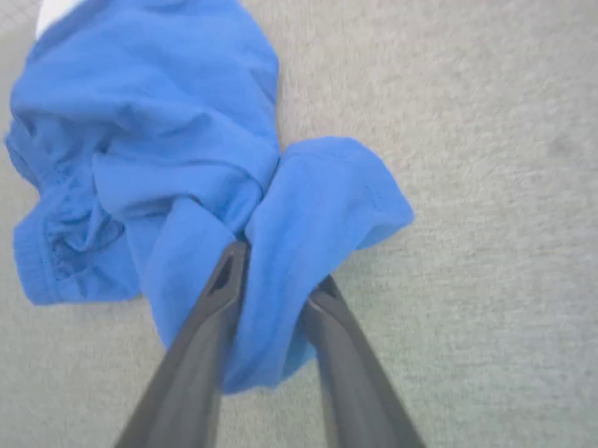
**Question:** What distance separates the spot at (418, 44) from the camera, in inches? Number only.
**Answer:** 6.7

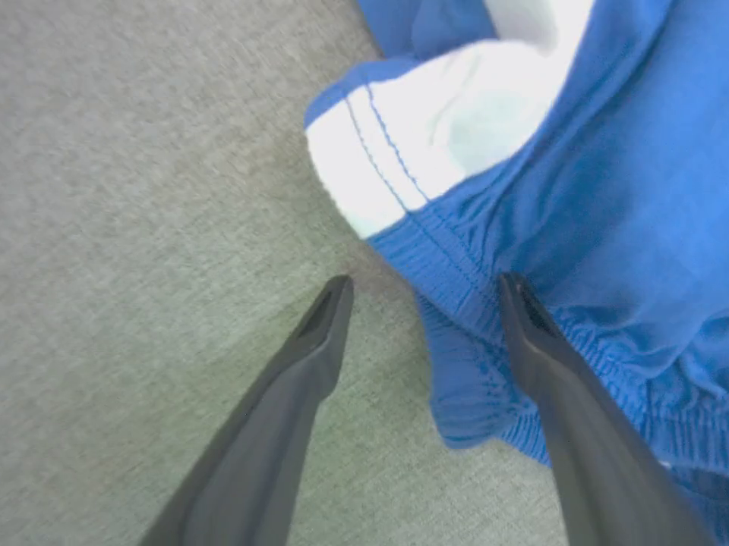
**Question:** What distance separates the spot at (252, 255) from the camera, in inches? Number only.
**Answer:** 4.1

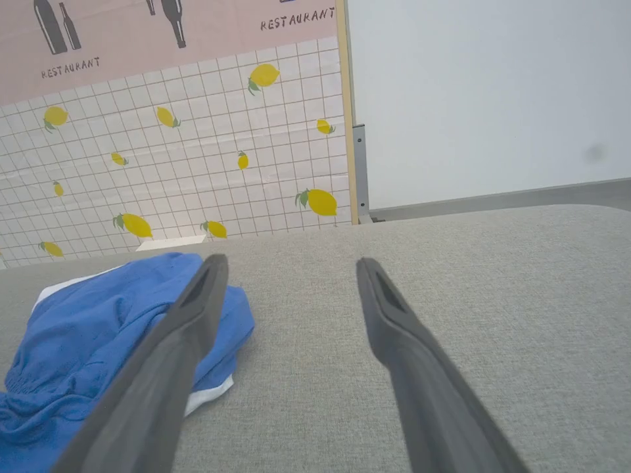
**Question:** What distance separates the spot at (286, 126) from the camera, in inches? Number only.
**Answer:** 33.5

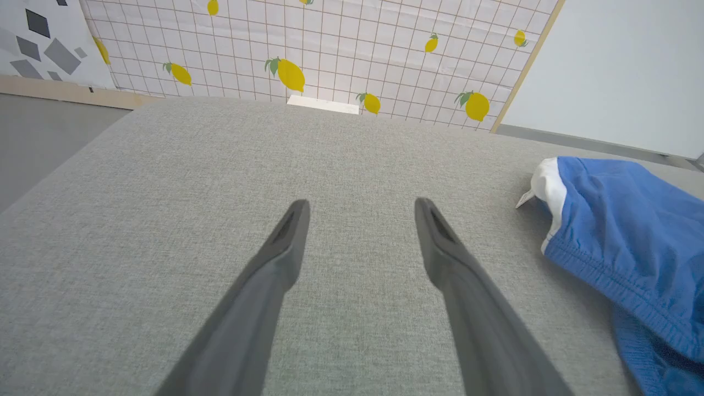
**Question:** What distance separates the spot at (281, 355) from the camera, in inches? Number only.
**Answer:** 5.5

